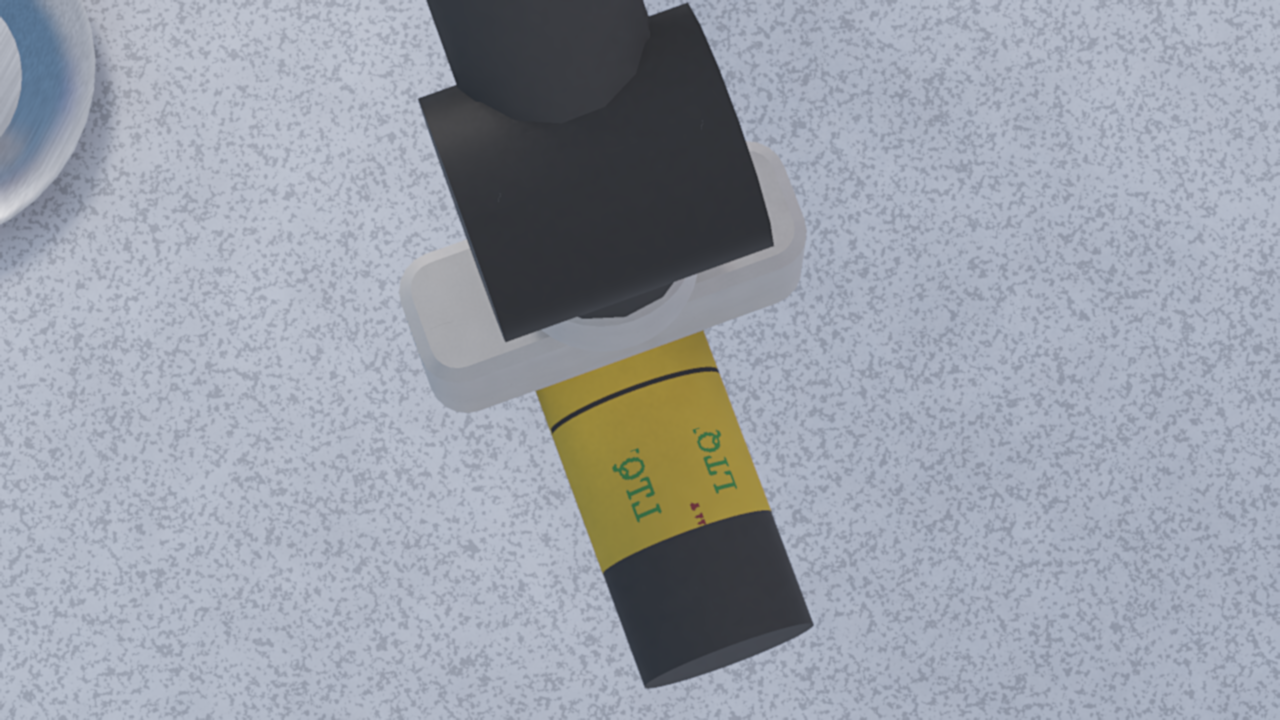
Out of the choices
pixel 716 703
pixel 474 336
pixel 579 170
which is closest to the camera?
pixel 579 170

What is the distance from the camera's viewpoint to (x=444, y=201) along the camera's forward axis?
1.734m

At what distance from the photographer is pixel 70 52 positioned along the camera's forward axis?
5.677 ft

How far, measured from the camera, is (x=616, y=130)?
1.107 metres

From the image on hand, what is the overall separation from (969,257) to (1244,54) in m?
0.147

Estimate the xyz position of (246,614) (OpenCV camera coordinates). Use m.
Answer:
(-0.164, 0.106, 1.707)

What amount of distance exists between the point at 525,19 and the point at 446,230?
0.637 m

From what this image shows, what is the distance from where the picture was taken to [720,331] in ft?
5.656

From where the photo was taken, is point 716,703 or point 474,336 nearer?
point 474,336

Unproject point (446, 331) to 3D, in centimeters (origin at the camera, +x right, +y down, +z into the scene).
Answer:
(-5.9, -0.9, 125.2)

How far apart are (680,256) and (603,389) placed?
8.85 inches

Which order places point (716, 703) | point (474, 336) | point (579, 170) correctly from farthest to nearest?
point (716, 703) > point (474, 336) > point (579, 170)

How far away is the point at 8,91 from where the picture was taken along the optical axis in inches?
68.50

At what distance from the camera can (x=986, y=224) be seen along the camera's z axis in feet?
5.675

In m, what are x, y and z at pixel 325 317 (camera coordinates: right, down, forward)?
(-0.132, -0.018, 1.727)

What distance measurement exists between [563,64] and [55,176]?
0.655 m

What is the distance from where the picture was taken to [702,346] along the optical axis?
4.463 feet

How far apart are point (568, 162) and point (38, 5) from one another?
0.681 m

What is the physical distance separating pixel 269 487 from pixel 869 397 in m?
0.254

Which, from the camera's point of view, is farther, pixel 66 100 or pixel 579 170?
pixel 66 100

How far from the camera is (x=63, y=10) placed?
1.733 meters

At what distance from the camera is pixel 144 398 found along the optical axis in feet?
5.651

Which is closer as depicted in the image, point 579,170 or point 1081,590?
point 579,170
